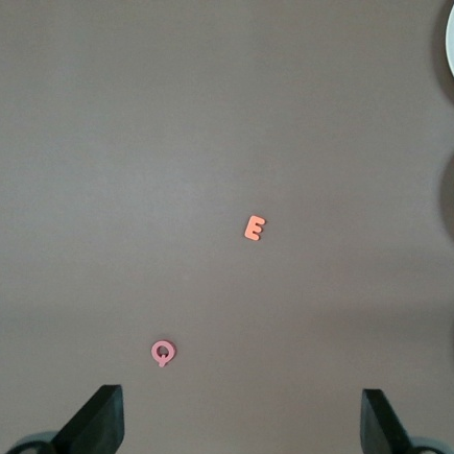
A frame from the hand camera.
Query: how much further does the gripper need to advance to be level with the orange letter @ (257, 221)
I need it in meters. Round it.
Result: approx. 0.40 m
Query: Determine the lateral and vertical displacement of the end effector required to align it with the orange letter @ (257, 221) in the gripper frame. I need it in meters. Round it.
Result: 0.01 m left and 0.07 m up
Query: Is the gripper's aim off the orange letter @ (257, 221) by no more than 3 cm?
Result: no
